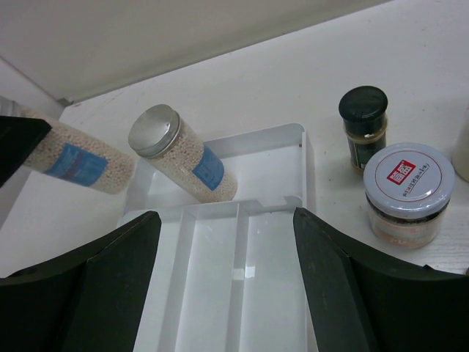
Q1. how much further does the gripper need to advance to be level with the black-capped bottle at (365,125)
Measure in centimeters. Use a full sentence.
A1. Moving straight along its axis, the tool tip reaches the level of the black-capped bottle at (365,125) after 11.6 centimeters.

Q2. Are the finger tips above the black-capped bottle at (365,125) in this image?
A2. No.

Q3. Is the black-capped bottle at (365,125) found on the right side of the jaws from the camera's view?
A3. yes

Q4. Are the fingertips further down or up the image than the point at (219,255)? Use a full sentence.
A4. In the image, the fingertips appear further up.

